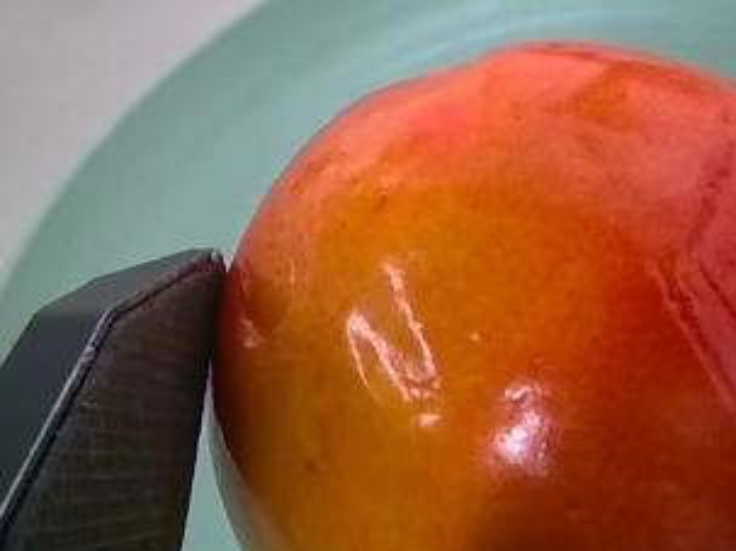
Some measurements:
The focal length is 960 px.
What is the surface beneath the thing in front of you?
It looks like a round, smooth plate or shallow dish.
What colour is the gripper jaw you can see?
Dark grey or black
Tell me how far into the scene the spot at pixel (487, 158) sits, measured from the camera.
approx. 8.3 centimeters
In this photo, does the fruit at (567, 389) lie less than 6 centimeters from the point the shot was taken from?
no
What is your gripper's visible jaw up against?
The side of a shiny, round fruit
